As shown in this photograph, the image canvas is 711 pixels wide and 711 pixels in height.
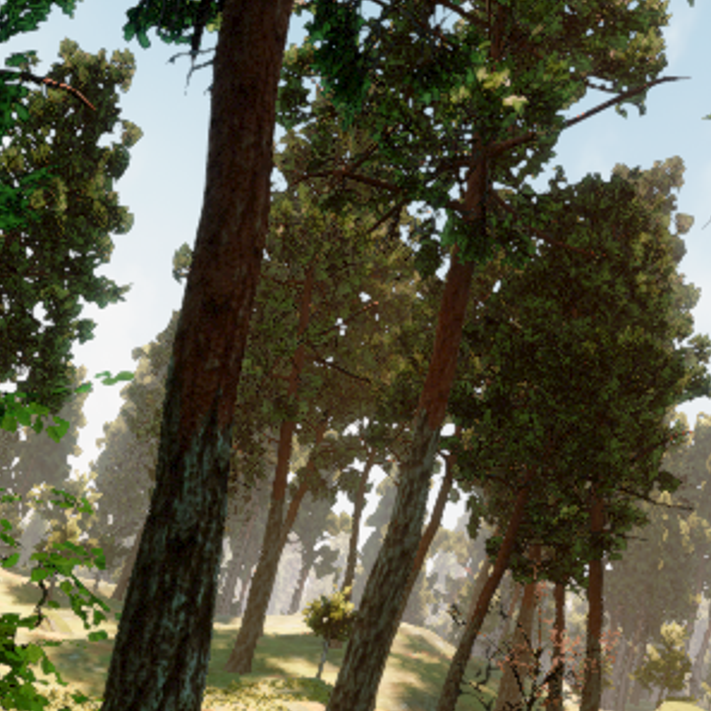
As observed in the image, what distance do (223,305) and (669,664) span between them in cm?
6575

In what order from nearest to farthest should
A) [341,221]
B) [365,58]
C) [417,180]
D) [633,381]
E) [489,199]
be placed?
[365,58] < [417,180] < [633,381] < [489,199] < [341,221]

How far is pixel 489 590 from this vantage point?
93.4 ft

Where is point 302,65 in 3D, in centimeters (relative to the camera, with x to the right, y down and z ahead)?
(-219, -1074, 3109)

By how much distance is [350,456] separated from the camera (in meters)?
61.1

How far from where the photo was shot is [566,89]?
2022 centimetres

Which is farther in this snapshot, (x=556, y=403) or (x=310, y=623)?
(x=310, y=623)

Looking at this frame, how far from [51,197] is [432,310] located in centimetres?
2059

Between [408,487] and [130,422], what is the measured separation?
53.8 metres

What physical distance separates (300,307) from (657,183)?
2871cm

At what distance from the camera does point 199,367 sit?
6.78 m

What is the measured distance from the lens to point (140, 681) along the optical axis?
5904 mm

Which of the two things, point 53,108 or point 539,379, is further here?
point 53,108

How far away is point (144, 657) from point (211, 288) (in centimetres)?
329

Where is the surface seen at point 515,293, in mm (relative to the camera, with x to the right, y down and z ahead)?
(6072, -2155, 31065)

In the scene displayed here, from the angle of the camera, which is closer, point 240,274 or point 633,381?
point 240,274

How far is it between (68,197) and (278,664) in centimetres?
3001

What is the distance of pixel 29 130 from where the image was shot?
114 feet

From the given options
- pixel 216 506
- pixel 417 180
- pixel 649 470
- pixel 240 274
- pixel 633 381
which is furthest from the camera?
pixel 649 470

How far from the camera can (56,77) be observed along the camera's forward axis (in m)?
37.2

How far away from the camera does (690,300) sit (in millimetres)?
59790

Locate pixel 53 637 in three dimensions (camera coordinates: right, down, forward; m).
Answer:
(-17.87, 16.71, 41.95)

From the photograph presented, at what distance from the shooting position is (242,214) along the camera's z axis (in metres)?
7.30
